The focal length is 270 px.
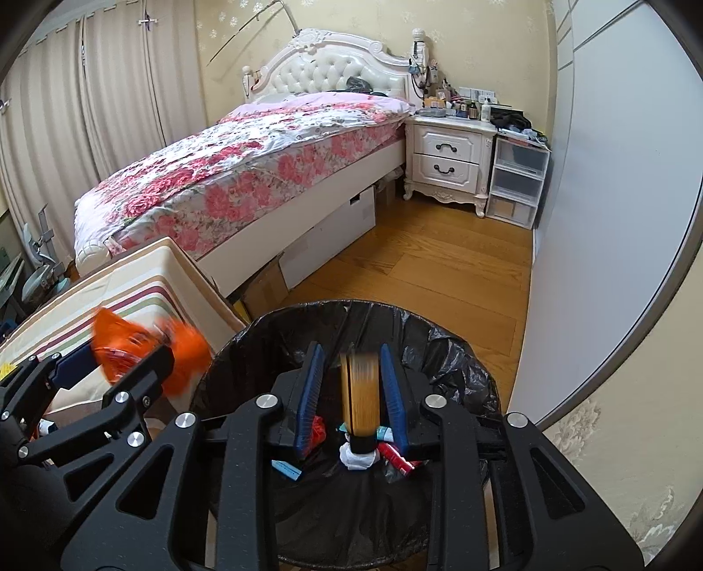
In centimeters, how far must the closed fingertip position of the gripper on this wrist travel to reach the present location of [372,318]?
16.2

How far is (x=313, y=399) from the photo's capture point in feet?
0.283

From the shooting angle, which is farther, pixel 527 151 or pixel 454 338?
pixel 527 151

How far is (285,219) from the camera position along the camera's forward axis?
912 millimetres

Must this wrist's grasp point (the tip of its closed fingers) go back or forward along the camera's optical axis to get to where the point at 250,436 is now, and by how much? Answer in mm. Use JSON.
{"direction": "back", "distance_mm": 68}

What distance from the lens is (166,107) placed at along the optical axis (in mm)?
1879

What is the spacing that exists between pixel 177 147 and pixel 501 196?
1.912m

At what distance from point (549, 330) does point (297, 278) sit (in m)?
0.958

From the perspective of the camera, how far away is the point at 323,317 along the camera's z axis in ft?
0.993

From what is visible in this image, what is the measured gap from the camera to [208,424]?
2.71 inches

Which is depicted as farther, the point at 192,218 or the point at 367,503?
the point at 192,218

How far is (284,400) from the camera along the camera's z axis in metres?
0.080

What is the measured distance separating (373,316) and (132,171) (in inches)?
56.65

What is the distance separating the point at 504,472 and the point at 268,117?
6.056 feet

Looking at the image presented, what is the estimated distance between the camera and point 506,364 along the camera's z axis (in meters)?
0.780

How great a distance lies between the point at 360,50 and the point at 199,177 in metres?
1.724

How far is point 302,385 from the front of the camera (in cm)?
8.7

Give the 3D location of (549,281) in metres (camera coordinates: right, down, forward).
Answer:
(0.651, -0.007, 0.725)

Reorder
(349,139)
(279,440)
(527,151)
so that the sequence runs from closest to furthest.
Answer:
(279,440)
(349,139)
(527,151)

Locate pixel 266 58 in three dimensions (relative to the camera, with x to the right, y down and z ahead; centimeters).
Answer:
(-83.9, -219.3, 186.3)

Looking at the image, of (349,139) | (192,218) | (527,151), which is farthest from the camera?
(527,151)

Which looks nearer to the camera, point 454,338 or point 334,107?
point 454,338

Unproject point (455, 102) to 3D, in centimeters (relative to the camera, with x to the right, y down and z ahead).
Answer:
(65.6, -114.9, 135.7)

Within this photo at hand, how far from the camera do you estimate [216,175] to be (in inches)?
24.77

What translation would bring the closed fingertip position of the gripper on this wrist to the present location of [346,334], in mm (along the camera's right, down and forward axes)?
(-8, 20, 166)

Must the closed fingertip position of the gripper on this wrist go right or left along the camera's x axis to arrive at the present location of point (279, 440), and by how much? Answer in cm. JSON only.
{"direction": "left", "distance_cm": 2.1}
